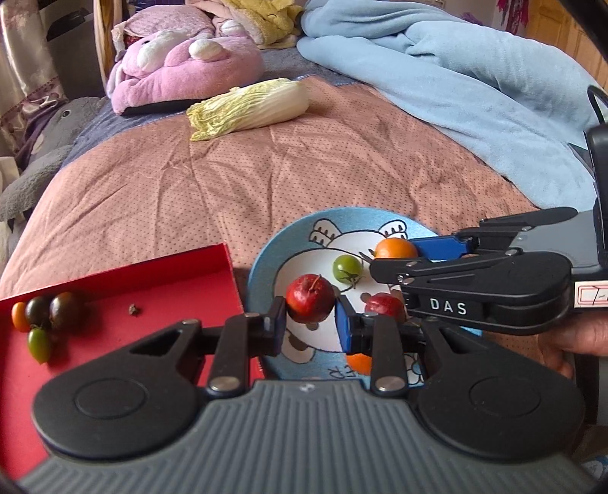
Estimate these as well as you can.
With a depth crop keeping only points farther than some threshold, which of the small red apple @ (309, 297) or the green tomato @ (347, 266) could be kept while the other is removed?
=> the green tomato
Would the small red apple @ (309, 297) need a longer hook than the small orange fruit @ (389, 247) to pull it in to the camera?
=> no
